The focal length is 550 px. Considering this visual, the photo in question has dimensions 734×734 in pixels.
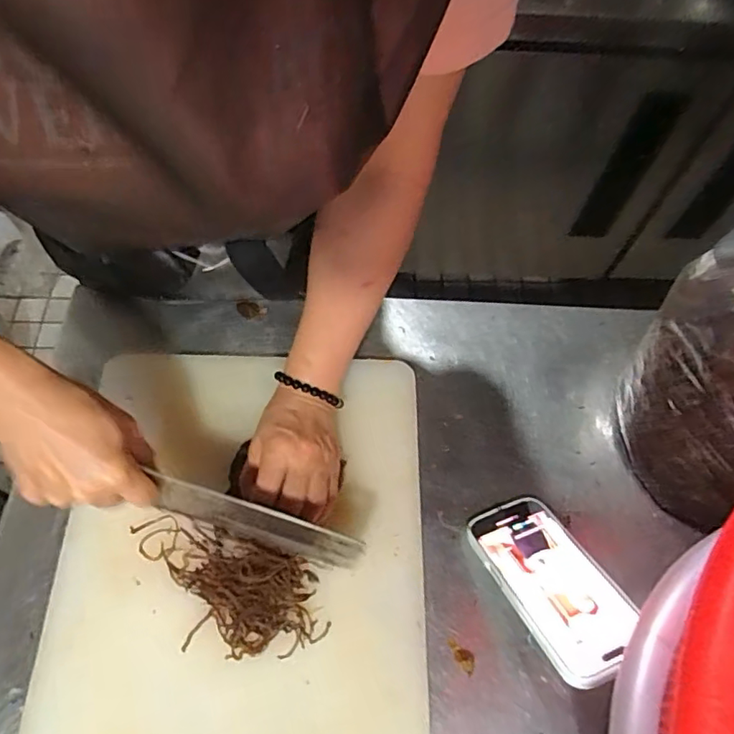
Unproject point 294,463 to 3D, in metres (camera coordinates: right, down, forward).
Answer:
(-0.055, 0.073, 0.420)

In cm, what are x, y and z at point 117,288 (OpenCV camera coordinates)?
(-25.0, -7.9, 55.1)

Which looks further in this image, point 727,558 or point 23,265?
point 23,265

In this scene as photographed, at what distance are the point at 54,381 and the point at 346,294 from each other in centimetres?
20.7

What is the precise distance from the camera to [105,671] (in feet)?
1.36

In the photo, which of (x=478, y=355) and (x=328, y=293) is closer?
(x=328, y=293)

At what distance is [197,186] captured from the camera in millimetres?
279

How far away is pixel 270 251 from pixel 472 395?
245 mm

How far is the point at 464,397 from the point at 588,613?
22.4 cm

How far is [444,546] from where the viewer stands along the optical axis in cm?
48.8

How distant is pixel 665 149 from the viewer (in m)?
1.26

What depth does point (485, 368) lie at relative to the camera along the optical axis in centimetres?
57.9

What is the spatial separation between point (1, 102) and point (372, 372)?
0.35 meters

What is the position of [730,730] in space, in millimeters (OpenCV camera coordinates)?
(132, 132, 202)

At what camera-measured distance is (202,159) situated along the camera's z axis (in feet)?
0.85

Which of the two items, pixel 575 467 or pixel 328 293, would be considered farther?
pixel 575 467

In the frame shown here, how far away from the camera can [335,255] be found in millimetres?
410

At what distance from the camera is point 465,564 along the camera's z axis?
1.581 feet

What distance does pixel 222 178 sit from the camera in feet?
0.89

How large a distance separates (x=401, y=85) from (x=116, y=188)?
0.511 feet

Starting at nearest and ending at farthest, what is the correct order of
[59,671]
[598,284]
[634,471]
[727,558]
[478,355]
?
[727,558] → [59,671] → [634,471] → [478,355] → [598,284]

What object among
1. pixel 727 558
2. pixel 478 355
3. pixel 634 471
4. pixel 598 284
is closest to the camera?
pixel 727 558

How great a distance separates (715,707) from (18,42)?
1.196ft
